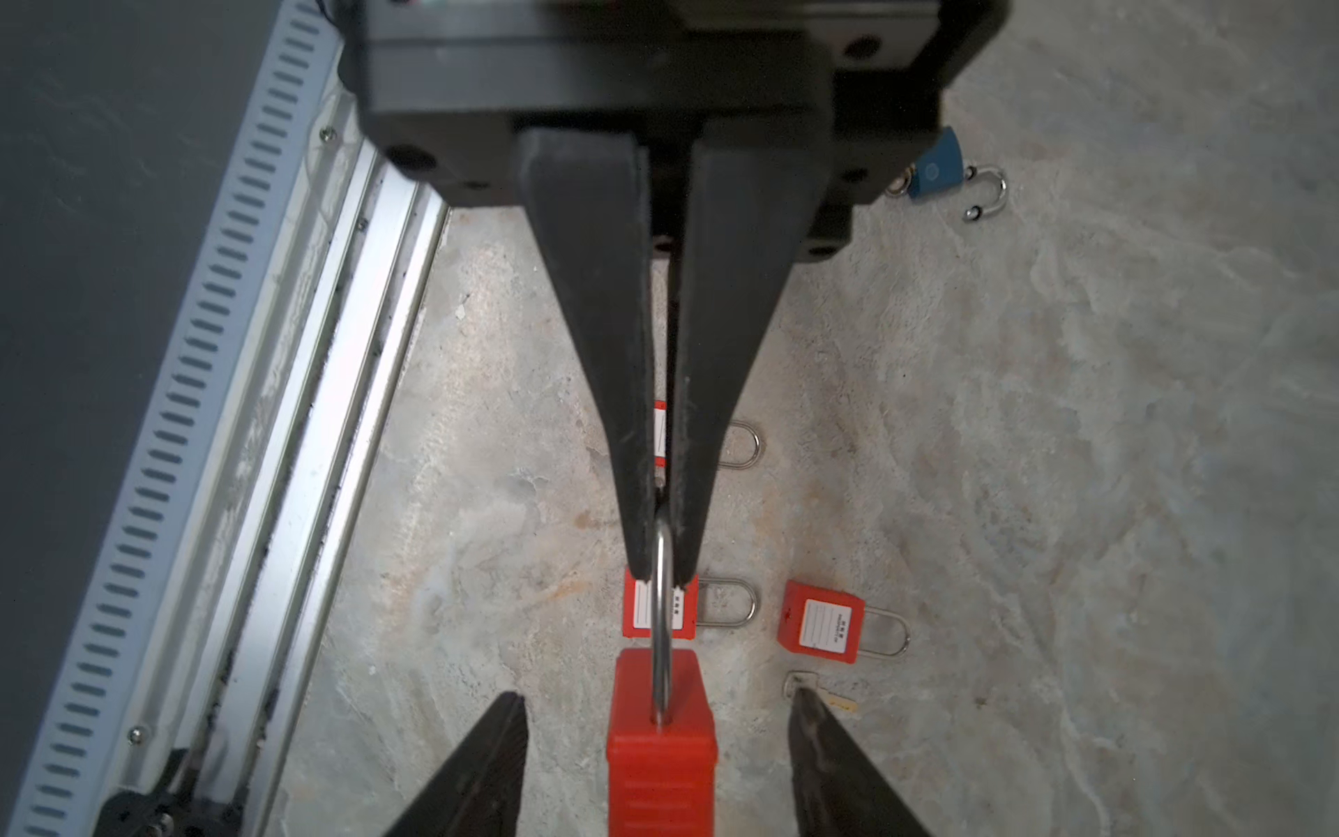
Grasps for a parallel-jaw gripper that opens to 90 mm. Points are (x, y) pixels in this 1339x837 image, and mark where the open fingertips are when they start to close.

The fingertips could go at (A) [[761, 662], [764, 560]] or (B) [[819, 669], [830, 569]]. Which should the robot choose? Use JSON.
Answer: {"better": "B", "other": "misses"}

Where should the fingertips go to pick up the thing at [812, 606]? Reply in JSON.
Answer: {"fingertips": [[804, 674], [826, 560]]}

